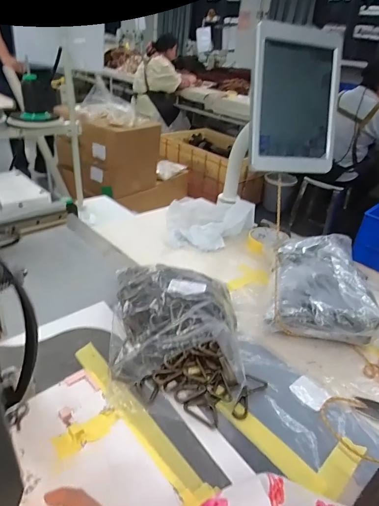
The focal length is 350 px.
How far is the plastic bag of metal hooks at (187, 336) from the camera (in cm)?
45.9
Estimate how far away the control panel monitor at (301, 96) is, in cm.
54.4
